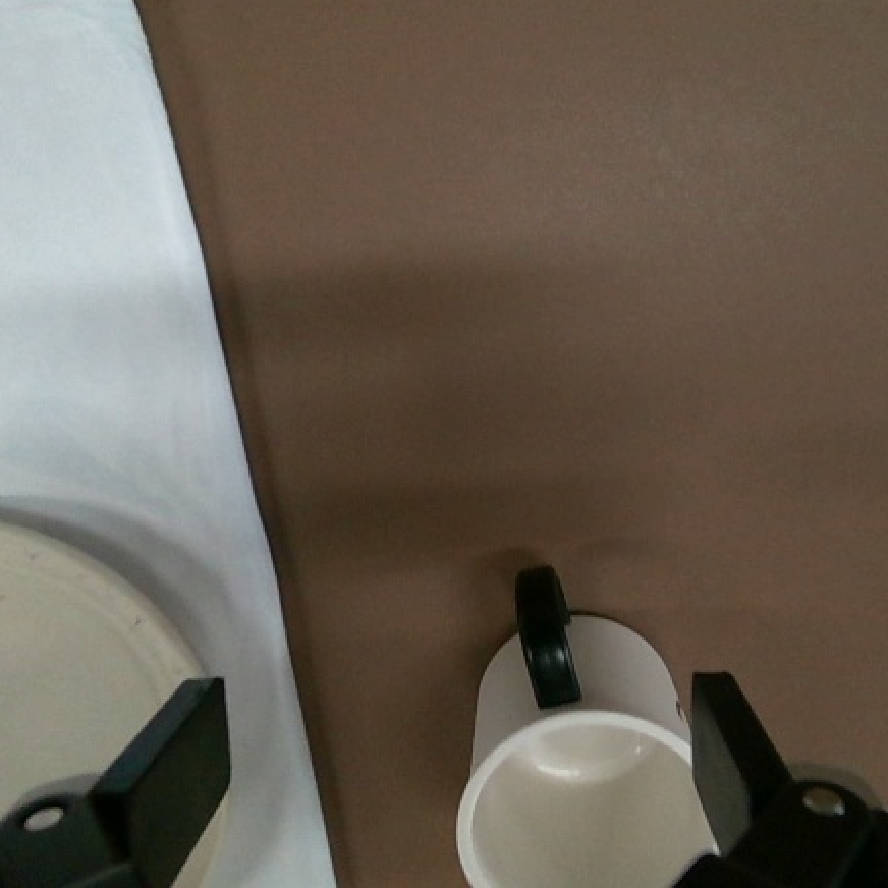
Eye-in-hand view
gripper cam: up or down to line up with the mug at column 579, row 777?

down

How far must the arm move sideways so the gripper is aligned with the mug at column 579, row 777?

right: 0.043 m

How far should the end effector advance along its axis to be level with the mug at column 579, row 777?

about 0.177 m

